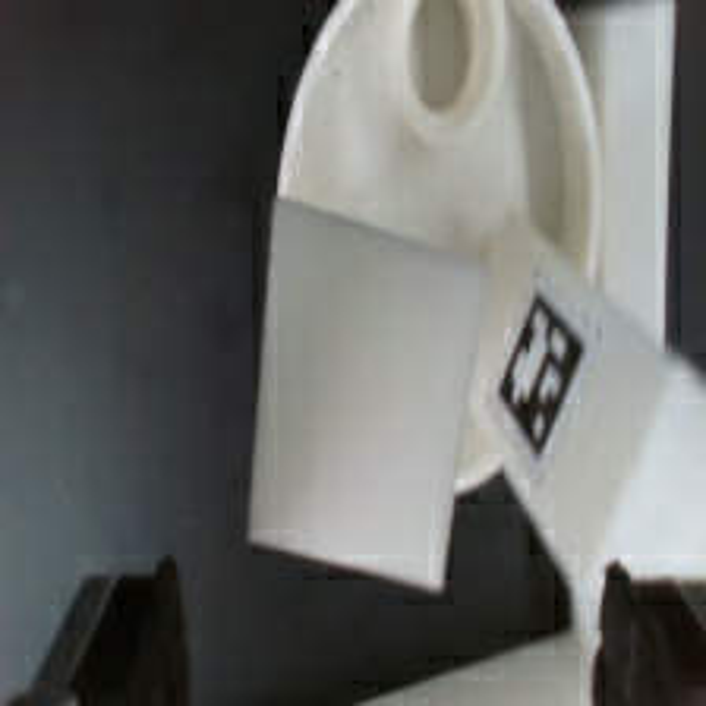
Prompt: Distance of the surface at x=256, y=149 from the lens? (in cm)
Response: Estimated at 17.7 cm.

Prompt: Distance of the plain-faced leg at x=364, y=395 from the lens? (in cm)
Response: Estimated at 8.4 cm.

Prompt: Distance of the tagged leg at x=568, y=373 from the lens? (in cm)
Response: Estimated at 12.4 cm.

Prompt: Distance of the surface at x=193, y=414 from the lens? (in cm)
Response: Estimated at 19.4 cm.

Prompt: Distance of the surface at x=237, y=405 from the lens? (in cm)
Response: Estimated at 19.5 cm.

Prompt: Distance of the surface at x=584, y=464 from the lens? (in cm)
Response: Estimated at 11.5 cm.

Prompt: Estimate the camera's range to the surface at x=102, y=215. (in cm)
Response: 17.8 cm, roughly.

